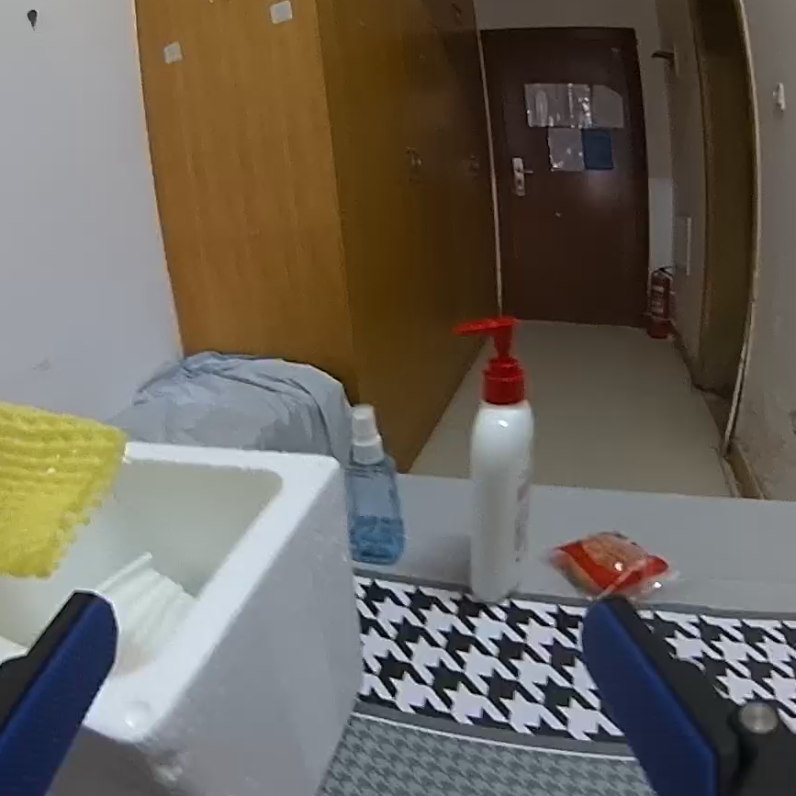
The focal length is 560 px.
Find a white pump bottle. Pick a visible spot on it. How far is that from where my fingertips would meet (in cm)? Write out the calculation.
Where the fingertips would meet: pixel (353, 590), depth ~ 12.9 cm
White pump bottle: pixel (499, 491), depth ~ 35.2 cm
Forward = object depth - fingertip depth = 35.2 - 12.9 = 22.3 cm
Right of the fingertips ~ 9.6 cm
Down from the fingertips ~ -0.1 cm
Straight-line distance = sqrt(forward**2 + right**2 + down**2) = sqrt(22.3**2 + 9.6**2 + (-0.1)**2) = 24.3 cm
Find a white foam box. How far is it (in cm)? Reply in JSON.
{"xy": [247, 693], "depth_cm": 18.9}
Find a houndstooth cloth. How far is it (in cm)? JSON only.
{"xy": [486, 730], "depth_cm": 29.2}
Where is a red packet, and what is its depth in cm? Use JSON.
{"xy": [611, 560], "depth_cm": 37.6}
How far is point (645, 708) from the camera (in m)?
0.08
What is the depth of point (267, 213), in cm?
142.5
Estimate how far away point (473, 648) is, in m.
0.35
